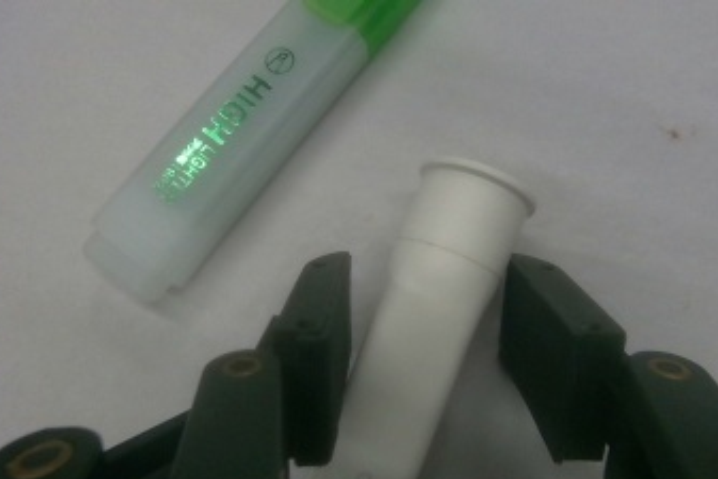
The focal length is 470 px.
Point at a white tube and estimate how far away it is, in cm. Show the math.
Pixel: (471, 207)
Opposite edges: (372, 330), (458, 361)
Apparent span = sqrt((458 - 372)^2 + (361 - 330)^2) = 91 px
Real span ≈ 1.7 cm
Depth = focal length * real span / apparent span = 470 * 1.7 / 91 = 8.8 cm
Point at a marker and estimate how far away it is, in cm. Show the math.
Pixel: (167, 218)
Opposite edges: (207, 92), (284, 156)
Apparent span = sqrt((284 - 207)^2 + (156 - 92)^2) = 100 px
Real span ≈ 2.3 cm
Depth = focal length * real span / apparent span = 470 * 2.3 / 100 = 10.8 cm
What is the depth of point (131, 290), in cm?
10.7
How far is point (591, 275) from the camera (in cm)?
11.0
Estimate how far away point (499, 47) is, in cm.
12.3
